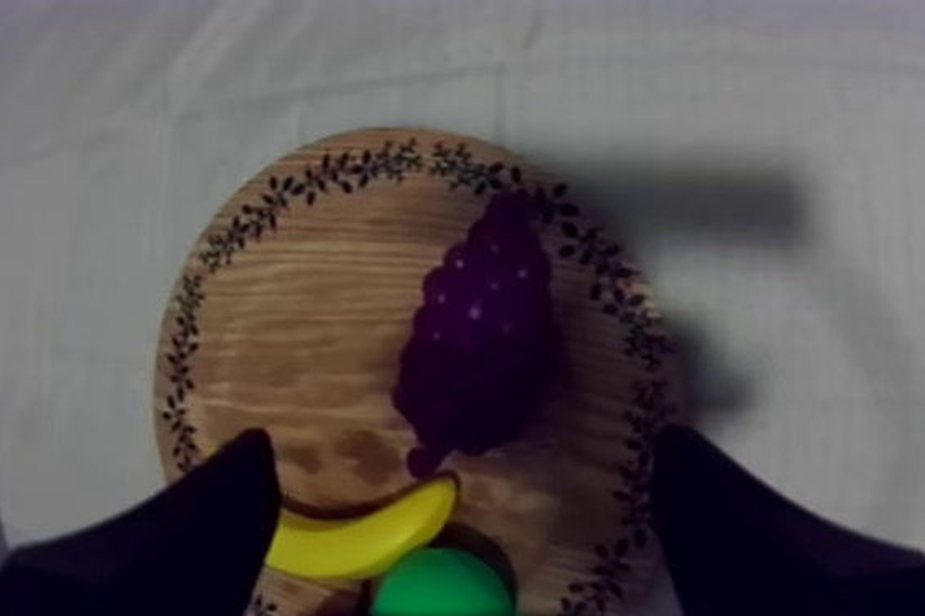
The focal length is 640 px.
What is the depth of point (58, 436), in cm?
39.4
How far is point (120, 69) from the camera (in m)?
0.387
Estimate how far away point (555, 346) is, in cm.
28.8
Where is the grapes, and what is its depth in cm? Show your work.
Position in the image: (478, 336)
Edges: (459, 451), (513, 193)
Size in the image = √((513 - 459)² + (451 - 193)²) = 264 px
Real size ≈ 11.3 cm
Distance from the camera = focal length × real size / size in the image = 640 × 11.3 / 264 = 27.4 cm
